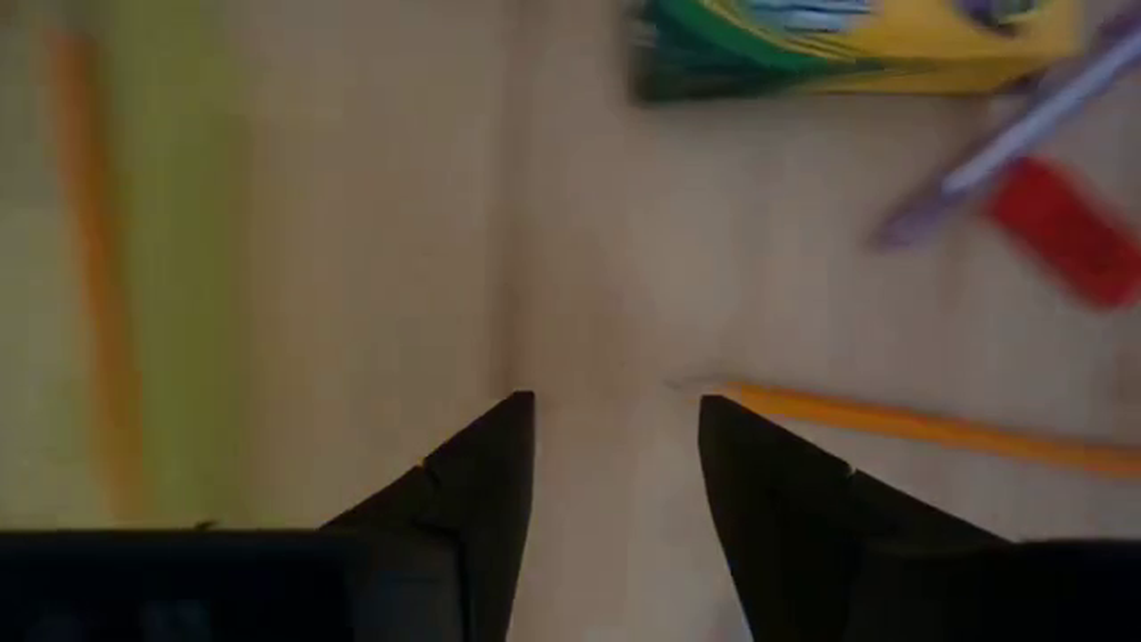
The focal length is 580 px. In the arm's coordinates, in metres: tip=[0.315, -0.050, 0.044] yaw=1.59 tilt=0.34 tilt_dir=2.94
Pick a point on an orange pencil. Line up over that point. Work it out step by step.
Orange pencil: pixel (90, 268)
Going straight down, the gripper lands at: (598, 392)
Gap right in the picture ≈ -0.125 m
Gap up in the picture ≈ 0.032 m
Picture right, in the arm's axes = (cos(yaw), sin(yaw)) = (cos(1.59), sin(1.59)) = (-0.019, 1.000)
Picture up, in the arm's axes = (-sin(yaw), cos(yaw)) = (-1.000, -0.019)
Move = gap right * picture right + gap up * picture up = -0.125 * (-0.019, 1.000) + 0.032 * (-1.000, -0.019) = (-0.030, -0.126) m
New position = tip + move = (0.315, -0.050) + (-0.030, -0.126) = (0.285, -0.176) m
Length of the move = sqrt((-0.030)^2 + (-0.126)^2) = 0.130 m
Lined up before the move (within 0.02 m)? 0.130 >= 0.02, so no
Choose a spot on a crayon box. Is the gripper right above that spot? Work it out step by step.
Crayon box: pixel (856, 43)
Going straight down, the gripper lands at: (598, 392)
Gap right in the picture ≈ 0.061 m
Gap up in the picture ≈ 0.087 m
Picture right, in the arm's axes = (cos(yaw), sin(yaw)) = (cos(1.59), sin(1.59)) = (-0.019, 1.000)
Picture up, in the arm's axes = (-sin(yaw), cos(yaw)) = (-1.000, -0.019)
Move = gap right * picture right + gap up * picture up = 0.061 * (-0.019, 1.000) + 0.087 * (-1.000, -0.019) = (-0.088, 0.059) m
New position = tip + move = (0.315, -0.050) + (-0.088, 0.059) = (0.227, 0.009) m
Length of the move = sqrt((-0.088)^2 + 0.059^2) = 0.106 m
Lined up (within 0.02 m)? 0.106 >= 0.02, so no
